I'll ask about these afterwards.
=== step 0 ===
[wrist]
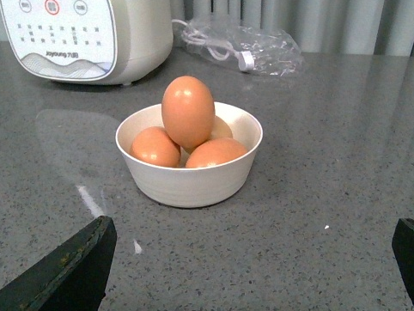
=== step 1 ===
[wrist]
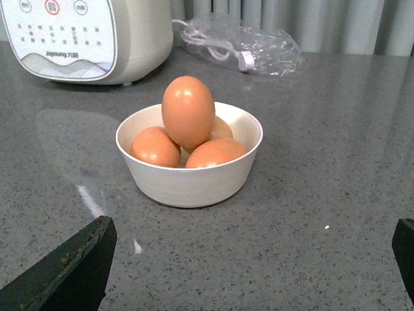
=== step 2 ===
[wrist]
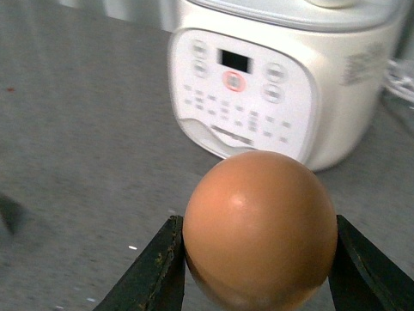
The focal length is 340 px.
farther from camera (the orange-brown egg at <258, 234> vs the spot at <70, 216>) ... the spot at <70, 216>
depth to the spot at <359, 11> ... 240 millimetres
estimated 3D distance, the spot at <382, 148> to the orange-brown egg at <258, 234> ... 376 millimetres
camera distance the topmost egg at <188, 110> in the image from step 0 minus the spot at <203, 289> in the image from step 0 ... 53 millimetres
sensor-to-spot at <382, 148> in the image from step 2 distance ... 396 millimetres
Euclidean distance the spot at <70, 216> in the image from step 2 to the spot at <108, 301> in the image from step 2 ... 295 millimetres
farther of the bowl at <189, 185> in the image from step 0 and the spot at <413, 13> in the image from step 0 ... the spot at <413, 13> in the image from step 0
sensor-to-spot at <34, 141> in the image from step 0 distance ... 372 millimetres
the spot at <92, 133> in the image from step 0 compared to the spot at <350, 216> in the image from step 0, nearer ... the spot at <350, 216> in the image from step 0
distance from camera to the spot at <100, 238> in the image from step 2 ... 317 millimetres
